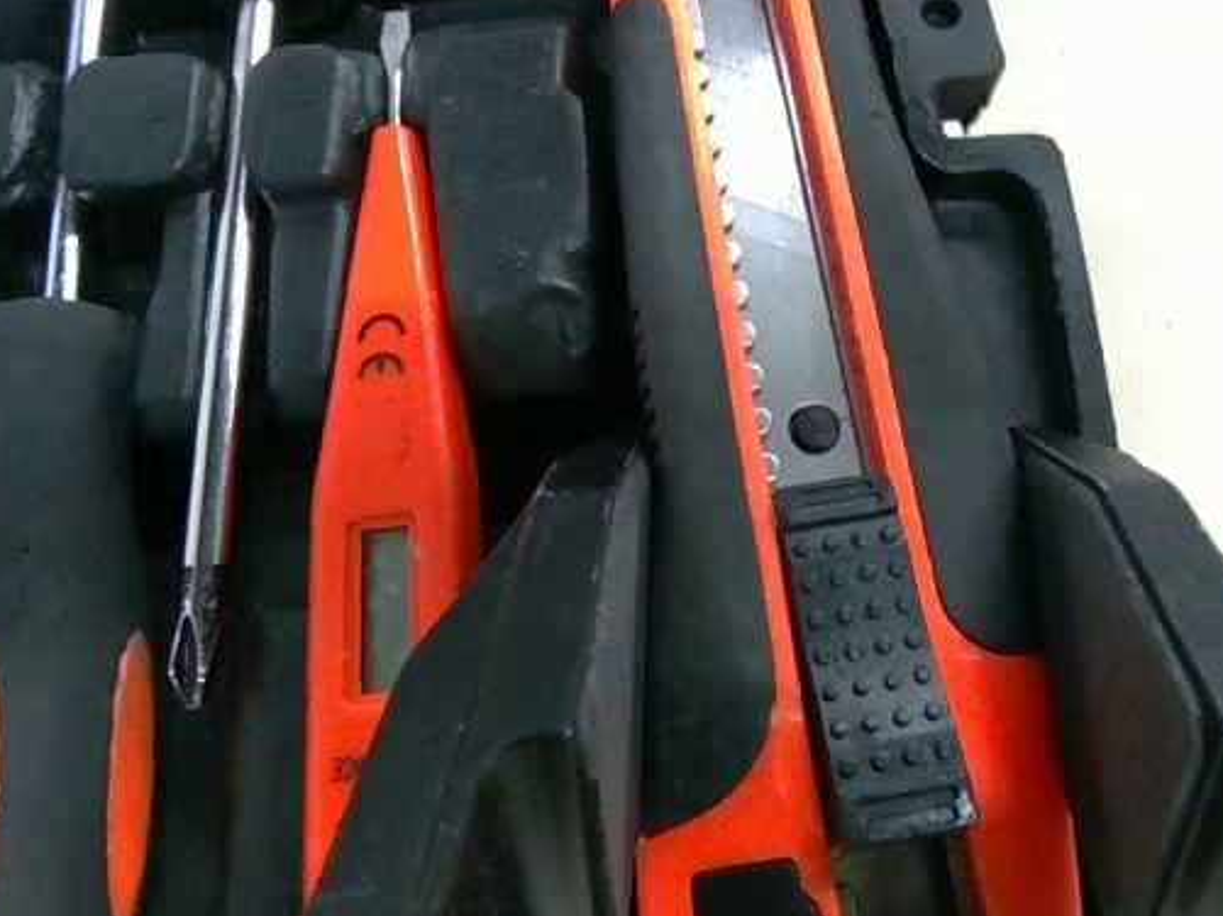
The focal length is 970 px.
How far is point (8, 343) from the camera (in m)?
0.101
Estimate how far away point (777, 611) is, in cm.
8.9
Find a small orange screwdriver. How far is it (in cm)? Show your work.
Position in the image: (396, 494)
Edges: (321, 454), (474, 458)
Span in the image = √((474 - 321)² + (458 - 454)²) = 153 px
Physical span ≈ 1.6 cm
Distance = focal length × physical span / span in the image = 970 × 1.6 / 153 = 10.1 cm
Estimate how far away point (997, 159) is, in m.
0.107
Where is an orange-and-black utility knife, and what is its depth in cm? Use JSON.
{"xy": [853, 731], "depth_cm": 8.5}
